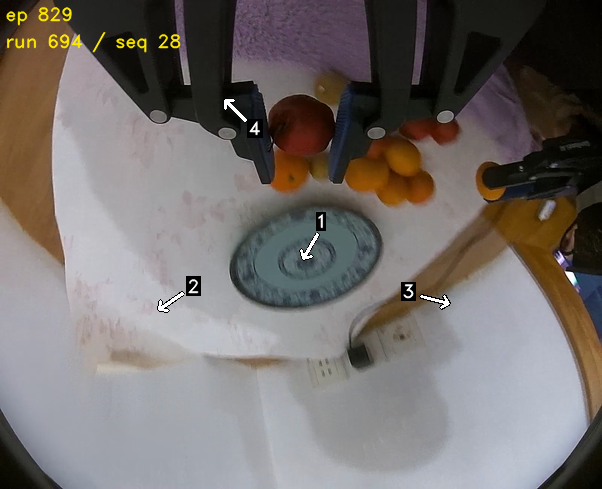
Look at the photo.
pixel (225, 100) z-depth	0.067 m
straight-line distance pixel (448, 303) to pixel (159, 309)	0.578 m
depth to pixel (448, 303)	0.437 m
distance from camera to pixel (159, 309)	0.295 m
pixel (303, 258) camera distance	0.269 m
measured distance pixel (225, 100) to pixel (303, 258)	0.217 m
